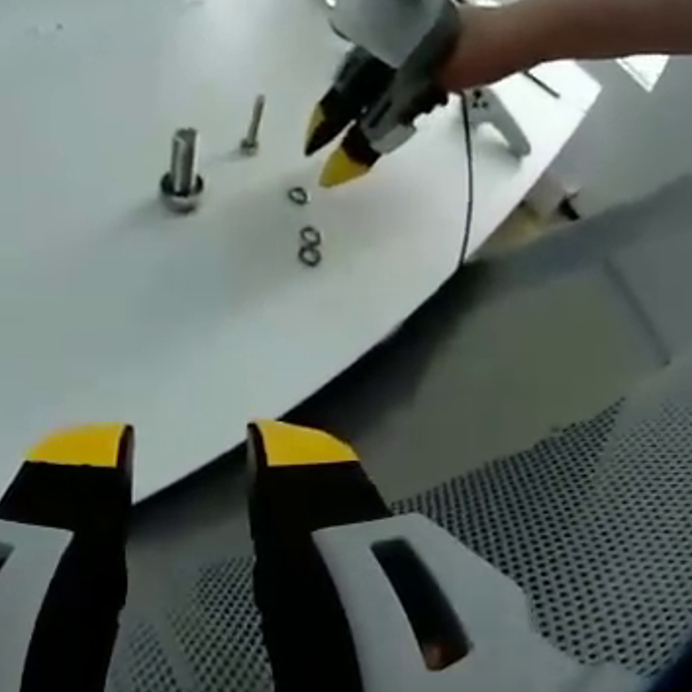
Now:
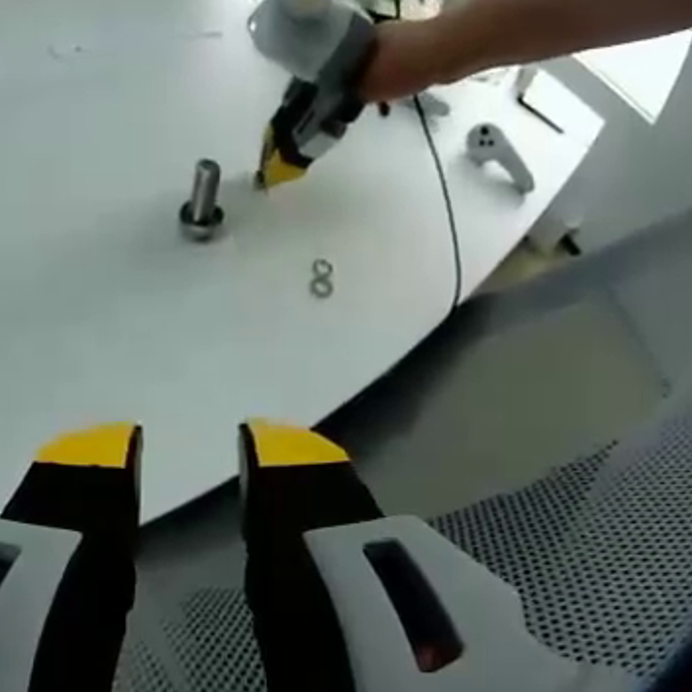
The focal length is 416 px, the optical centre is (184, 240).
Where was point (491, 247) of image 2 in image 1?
[488, 213]
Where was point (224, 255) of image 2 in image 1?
[209, 227]
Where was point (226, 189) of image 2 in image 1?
[211, 159]
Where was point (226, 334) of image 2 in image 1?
[215, 307]
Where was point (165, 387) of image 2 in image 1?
[155, 364]
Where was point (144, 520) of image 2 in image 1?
[136, 502]
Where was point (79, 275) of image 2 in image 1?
[66, 254]
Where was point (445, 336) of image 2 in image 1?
[442, 304]
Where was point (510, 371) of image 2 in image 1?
[509, 339]
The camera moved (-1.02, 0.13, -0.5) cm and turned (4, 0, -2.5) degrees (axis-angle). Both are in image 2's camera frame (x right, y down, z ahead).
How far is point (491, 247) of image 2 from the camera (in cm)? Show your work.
Same point in image 1: (488, 213)
Lens distortion: too large to triangulate
Depth ≈ 38.2 cm
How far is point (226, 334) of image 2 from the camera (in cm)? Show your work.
Same point in image 1: (215, 307)
Lens distortion: small
With the camera's turn undone = (215, 307) rotated by (-4, 0, 2.5) degrees = (212, 338)
Disparity in x = 212 - 226 = -14 px
Pixels from centre = 212 - 184 = 28 px
Depth = (focal length × move right - pixels from centre × move ahead) / disparity = (416 × (-1.02) - 28 × (-0.5)) / (-14) = (-424.32 - (-14)) / (-14) = -410.32 / (-14) = 29.3 cm
